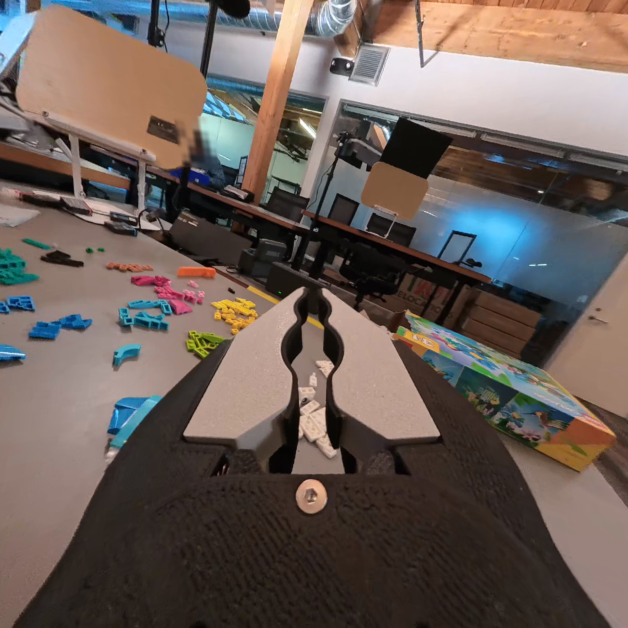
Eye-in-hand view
The distance from the camera to the point at (186,343) comes out to 0.9 ft.
The distance from the camera to the point at (520,255) comes out to 10.4 ft.
The distance from the camera to the point at (104,153) comes out to 7.8 ft.
The distance from the camera to the point at (556,124) comes out to 9.2 ft.
The distance from the camera to the point at (567,234) comes out to 9.7 ft.
The distance from the camera to the point at (384,224) comes out to 8.3 ft.
